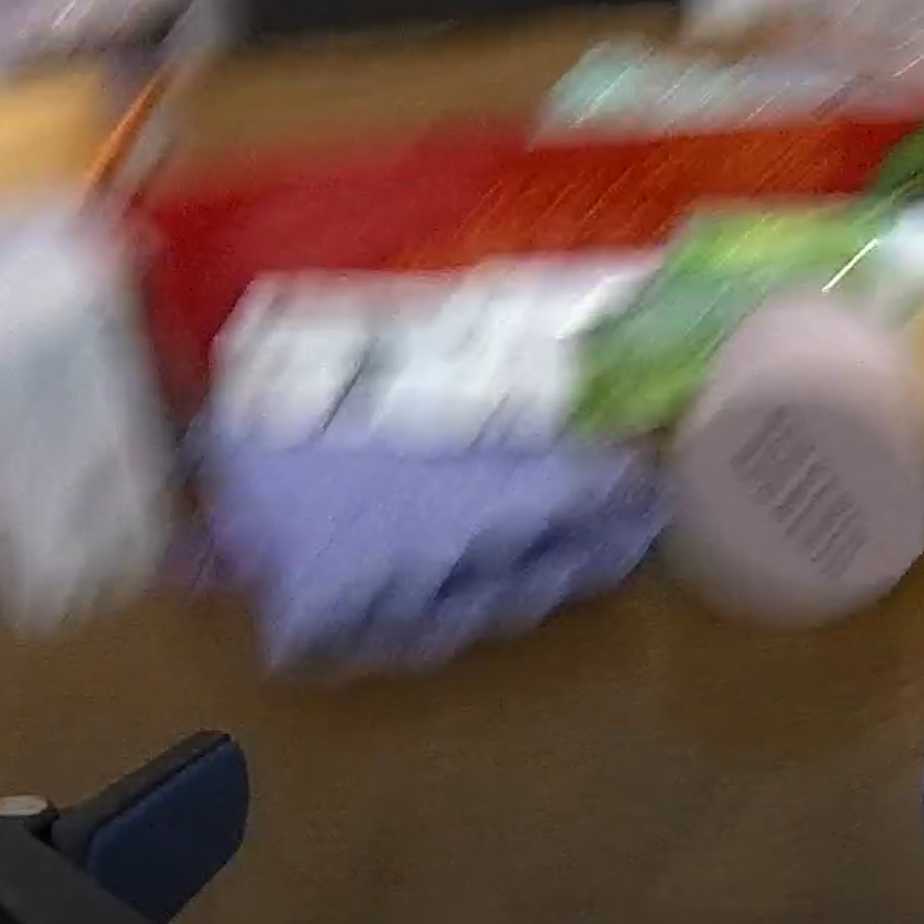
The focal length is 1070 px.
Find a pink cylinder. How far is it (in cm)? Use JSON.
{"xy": [804, 502], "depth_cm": 21.6}
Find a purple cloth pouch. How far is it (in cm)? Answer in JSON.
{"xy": [431, 545], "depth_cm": 21.5}
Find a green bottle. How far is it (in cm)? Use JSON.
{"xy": [675, 330], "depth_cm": 28.3}
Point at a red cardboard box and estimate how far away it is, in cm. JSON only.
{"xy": [489, 201], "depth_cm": 32.6}
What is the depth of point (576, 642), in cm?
22.0
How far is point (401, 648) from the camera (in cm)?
21.8
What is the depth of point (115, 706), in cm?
20.2
